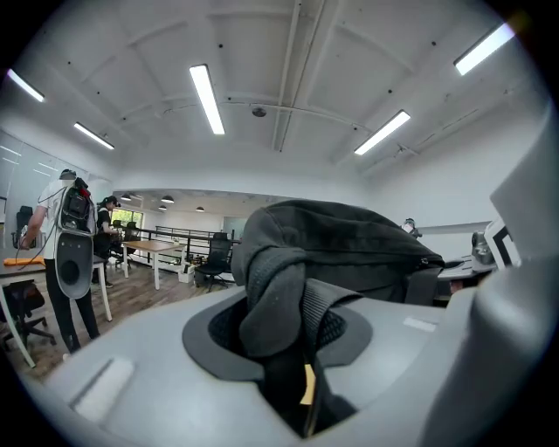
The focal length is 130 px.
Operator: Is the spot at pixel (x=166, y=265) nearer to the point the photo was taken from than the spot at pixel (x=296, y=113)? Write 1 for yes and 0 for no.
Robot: 0
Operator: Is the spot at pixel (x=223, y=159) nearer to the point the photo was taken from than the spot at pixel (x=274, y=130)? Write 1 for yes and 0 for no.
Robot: 0
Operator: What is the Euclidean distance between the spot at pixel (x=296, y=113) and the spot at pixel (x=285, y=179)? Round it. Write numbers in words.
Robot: Five feet
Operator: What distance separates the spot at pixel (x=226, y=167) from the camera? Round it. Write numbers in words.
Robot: Ten feet
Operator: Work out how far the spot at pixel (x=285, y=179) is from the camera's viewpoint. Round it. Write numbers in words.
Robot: Eleven feet
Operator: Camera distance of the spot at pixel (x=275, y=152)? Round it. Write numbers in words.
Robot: Eleven feet
